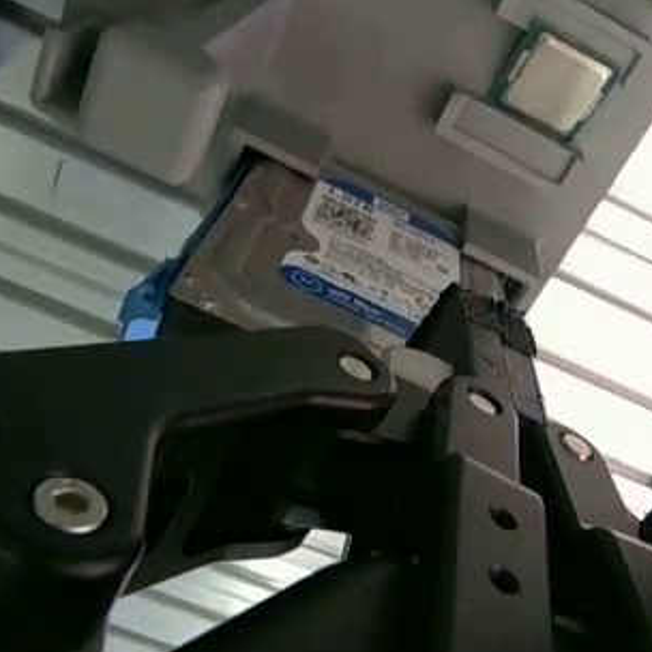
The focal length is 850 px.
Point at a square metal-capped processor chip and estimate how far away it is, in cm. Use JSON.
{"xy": [558, 82], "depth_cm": 31.4}
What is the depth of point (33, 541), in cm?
6.9
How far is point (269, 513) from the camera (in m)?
0.11
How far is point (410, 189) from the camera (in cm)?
34.8
